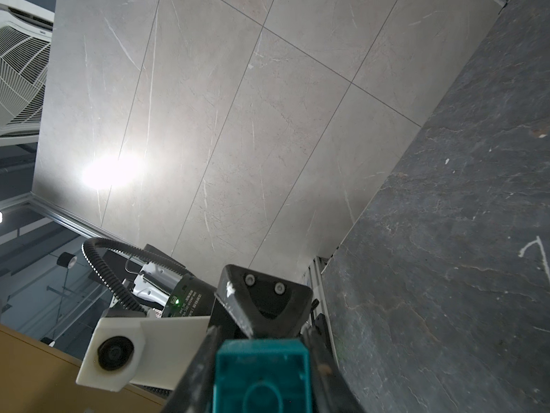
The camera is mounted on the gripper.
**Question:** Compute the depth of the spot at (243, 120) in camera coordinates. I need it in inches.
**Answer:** Depth: 24.9 in.

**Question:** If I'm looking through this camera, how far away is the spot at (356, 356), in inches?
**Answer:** It's roughly 16.2 in from the lens.

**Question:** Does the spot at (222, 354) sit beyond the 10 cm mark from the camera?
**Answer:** no

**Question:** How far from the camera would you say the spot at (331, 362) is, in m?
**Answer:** About 0.071 m.

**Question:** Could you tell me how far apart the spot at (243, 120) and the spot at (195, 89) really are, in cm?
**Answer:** They're about 14.3 cm apart.

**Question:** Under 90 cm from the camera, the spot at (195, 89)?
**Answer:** yes

